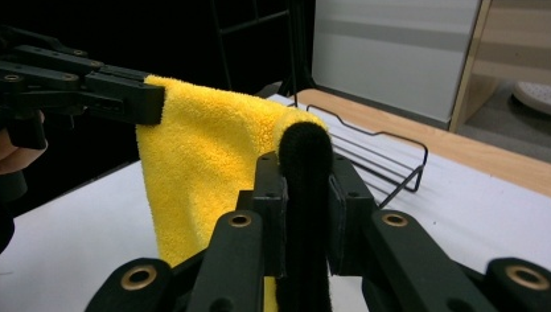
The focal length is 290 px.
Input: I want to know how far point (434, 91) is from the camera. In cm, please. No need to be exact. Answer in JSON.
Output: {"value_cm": 135}
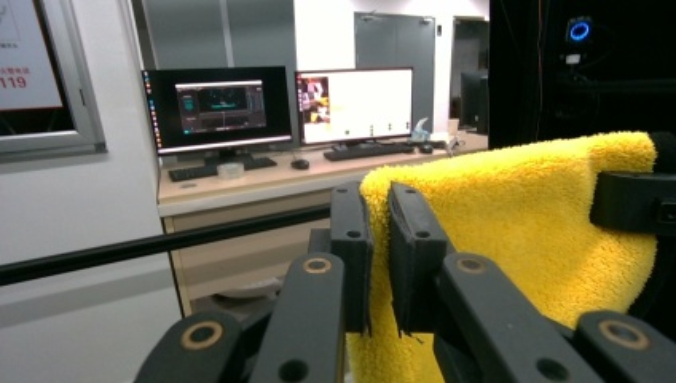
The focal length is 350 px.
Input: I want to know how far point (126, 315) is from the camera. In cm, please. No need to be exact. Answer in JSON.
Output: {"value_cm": 116}
